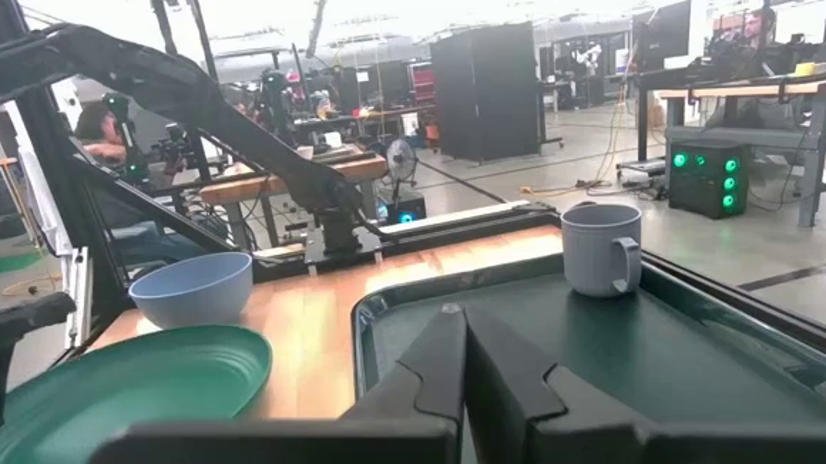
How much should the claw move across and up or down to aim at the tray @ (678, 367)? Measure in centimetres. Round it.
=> About 21 centimeters to the right and 18 centimeters down.
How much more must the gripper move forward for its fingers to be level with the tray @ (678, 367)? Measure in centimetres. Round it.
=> 24 centimeters ahead.
